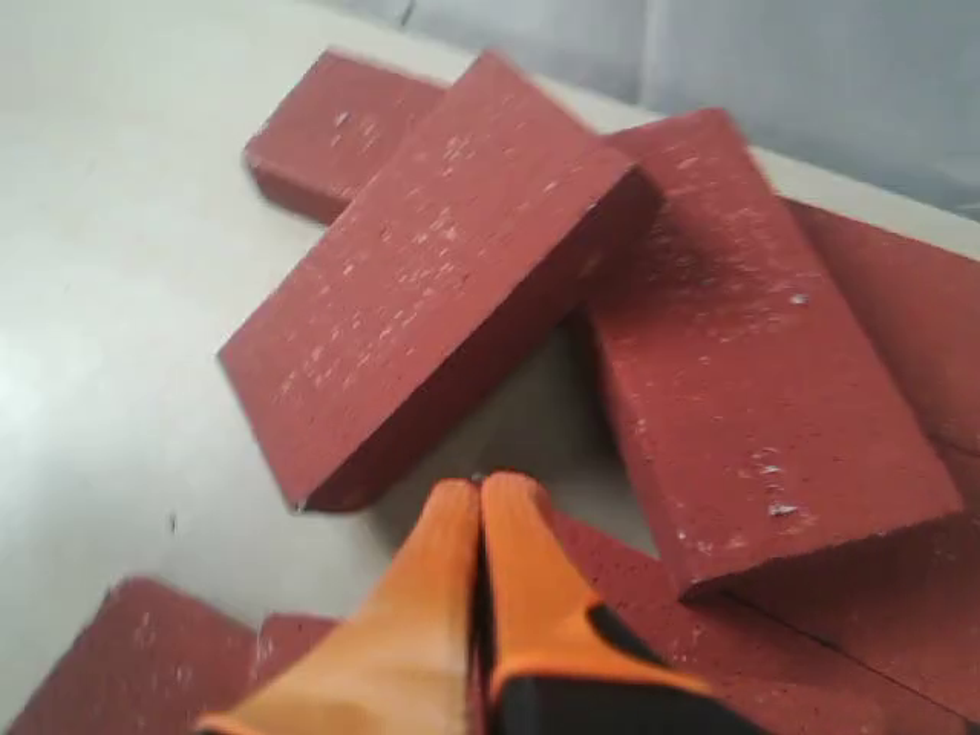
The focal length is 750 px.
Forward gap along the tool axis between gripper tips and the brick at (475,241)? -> Estimated 0.248 m.
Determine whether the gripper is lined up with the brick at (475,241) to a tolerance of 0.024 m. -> yes
